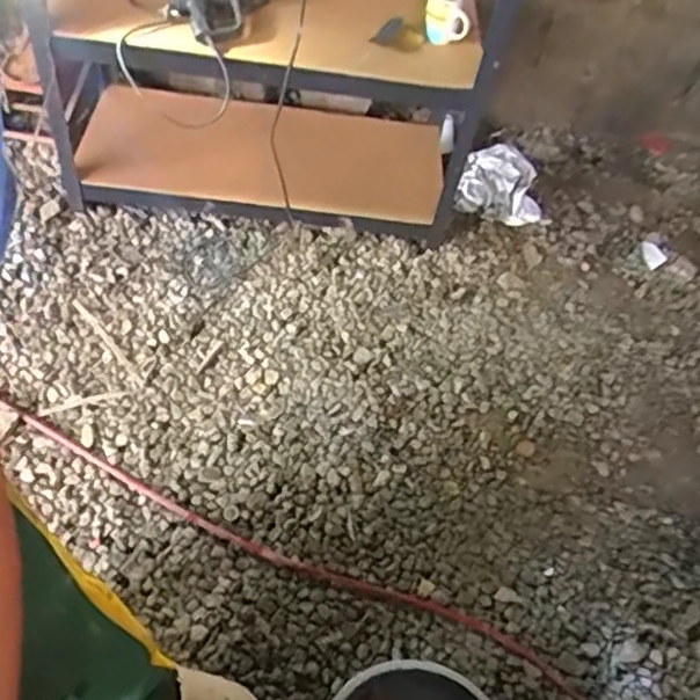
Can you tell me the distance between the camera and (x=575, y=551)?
4.379 feet

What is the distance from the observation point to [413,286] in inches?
67.59

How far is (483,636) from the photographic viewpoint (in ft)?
4.02

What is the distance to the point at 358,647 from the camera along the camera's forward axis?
1224mm

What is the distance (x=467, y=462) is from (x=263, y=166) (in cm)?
81.4

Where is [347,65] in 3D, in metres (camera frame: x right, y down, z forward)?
(-0.007, -0.668, 1.652)

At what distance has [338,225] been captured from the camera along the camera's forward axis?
1775mm

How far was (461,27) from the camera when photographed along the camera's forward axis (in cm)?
151.0

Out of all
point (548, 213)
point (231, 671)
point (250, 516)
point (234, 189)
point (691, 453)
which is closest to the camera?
point (231, 671)

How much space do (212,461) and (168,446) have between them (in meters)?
0.10

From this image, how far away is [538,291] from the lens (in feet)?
5.77

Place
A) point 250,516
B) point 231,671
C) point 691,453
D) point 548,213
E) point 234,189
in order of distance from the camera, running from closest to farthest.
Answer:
1. point 231,671
2. point 250,516
3. point 691,453
4. point 234,189
5. point 548,213

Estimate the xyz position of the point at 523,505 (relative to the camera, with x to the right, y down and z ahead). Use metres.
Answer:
(0.342, 0.308, 1.388)

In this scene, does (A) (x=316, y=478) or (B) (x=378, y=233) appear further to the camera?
(B) (x=378, y=233)

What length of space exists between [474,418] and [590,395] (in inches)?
10.51

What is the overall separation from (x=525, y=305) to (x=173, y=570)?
98.3 centimetres

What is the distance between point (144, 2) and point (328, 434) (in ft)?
3.28

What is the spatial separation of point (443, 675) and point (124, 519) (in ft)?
2.15

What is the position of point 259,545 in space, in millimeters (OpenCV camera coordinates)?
(-169, 363, 1306)

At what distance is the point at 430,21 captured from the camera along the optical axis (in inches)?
60.35

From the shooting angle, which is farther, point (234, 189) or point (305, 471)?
point (234, 189)

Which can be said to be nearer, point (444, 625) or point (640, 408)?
point (444, 625)

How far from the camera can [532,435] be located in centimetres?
147.8
